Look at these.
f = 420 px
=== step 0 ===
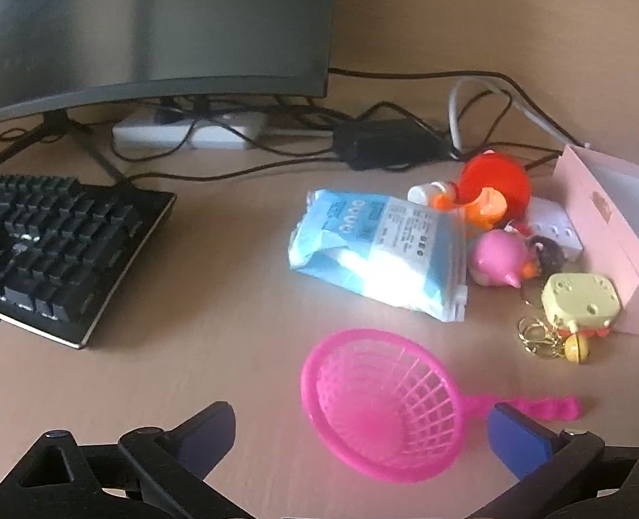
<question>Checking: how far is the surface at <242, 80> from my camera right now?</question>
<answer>335 mm</answer>
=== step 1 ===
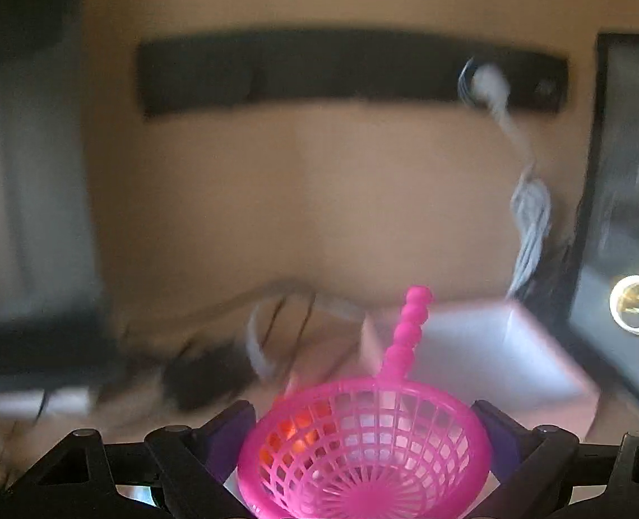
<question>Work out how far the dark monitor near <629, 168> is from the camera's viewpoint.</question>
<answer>354 mm</answer>
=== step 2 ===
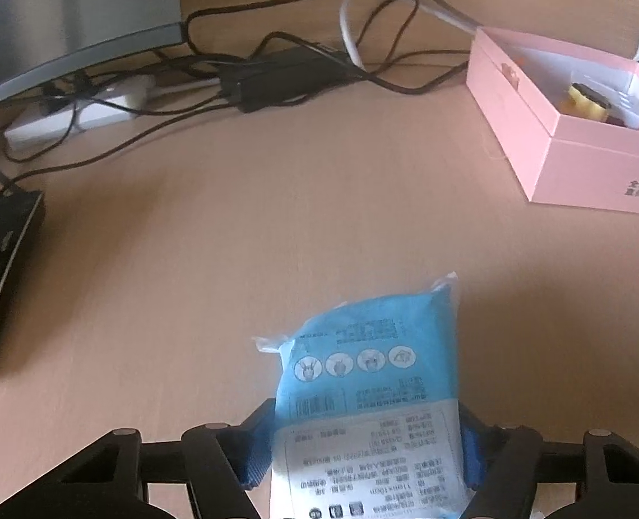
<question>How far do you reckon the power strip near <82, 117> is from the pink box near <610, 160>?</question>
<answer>464 mm</answer>
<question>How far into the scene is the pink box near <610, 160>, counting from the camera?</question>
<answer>219 mm</answer>
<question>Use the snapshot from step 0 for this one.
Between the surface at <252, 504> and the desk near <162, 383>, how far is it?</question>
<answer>87 mm</answer>
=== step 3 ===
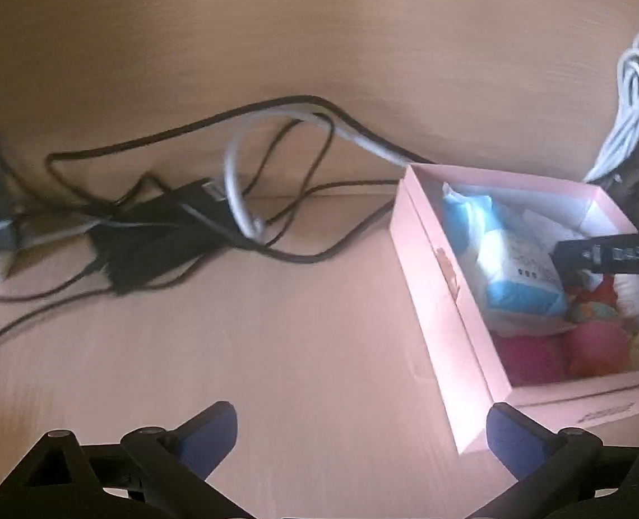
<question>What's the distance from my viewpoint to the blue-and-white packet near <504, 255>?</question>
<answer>238 mm</answer>
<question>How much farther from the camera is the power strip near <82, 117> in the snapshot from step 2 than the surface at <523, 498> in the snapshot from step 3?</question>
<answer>307 mm</answer>
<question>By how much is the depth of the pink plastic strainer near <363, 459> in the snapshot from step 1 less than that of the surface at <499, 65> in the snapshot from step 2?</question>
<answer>169 mm</answer>
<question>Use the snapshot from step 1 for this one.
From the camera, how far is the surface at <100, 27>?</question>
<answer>353 mm</answer>
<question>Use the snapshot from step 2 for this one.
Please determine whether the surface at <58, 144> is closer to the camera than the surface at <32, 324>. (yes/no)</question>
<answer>no</answer>
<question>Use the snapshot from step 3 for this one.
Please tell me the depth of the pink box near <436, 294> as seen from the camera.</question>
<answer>248 mm</answer>
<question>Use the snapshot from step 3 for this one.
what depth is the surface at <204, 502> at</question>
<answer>65 mm</answer>
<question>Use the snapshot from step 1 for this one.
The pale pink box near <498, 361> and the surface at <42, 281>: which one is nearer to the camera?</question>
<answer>the surface at <42, 281></answer>
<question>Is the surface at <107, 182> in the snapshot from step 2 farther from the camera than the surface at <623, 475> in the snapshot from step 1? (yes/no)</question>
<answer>yes</answer>
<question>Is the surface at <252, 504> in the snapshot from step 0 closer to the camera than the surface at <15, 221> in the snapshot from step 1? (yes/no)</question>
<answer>yes</answer>
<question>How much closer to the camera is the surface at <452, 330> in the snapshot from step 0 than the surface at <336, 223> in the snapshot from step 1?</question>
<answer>232 mm</answer>
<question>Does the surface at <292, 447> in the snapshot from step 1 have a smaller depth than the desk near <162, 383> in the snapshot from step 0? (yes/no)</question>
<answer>yes</answer>
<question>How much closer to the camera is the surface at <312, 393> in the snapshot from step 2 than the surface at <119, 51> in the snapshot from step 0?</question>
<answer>202 mm</answer>
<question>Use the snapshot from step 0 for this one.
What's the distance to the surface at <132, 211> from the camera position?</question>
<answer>271 mm</answer>
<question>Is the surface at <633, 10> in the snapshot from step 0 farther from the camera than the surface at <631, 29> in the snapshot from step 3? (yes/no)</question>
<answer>yes</answer>
